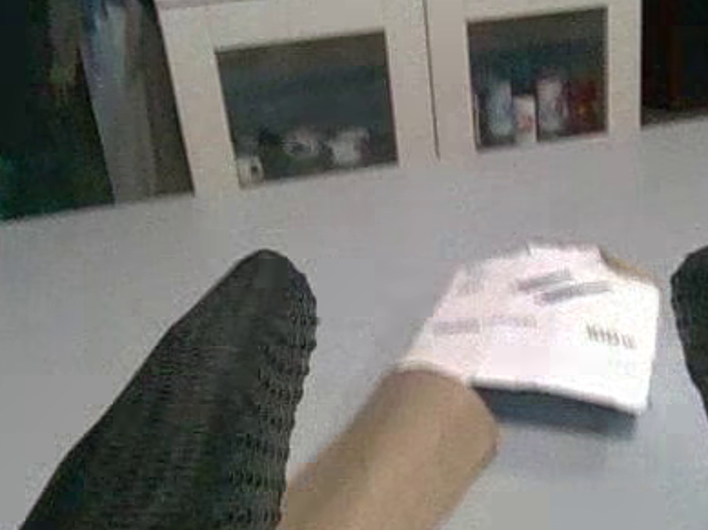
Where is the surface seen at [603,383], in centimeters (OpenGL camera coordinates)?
(9.5, -4.5, -27.8)

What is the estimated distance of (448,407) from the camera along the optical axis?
0.283m

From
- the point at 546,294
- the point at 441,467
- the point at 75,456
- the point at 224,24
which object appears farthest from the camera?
the point at 224,24

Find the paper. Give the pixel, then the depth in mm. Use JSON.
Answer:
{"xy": [552, 321], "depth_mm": 320}

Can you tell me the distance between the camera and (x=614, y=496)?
0.256m

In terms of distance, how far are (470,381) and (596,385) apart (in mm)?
49

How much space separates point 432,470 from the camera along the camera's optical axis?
267 mm

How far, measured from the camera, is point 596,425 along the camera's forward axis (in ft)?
0.967

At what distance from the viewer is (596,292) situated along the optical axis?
13.43 inches

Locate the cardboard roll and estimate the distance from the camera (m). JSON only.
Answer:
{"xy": [388, 478], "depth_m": 0.262}

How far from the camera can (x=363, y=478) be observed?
26.4 centimetres

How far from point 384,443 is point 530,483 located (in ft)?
0.180

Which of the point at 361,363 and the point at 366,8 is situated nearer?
the point at 361,363

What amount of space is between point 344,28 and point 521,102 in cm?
31.8

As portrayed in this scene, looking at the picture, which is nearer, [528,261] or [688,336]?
[688,336]

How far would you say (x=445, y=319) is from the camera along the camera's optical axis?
34.4 cm

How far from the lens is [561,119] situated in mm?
1180

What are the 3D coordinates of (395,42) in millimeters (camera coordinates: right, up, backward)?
(59, 315, -1040)
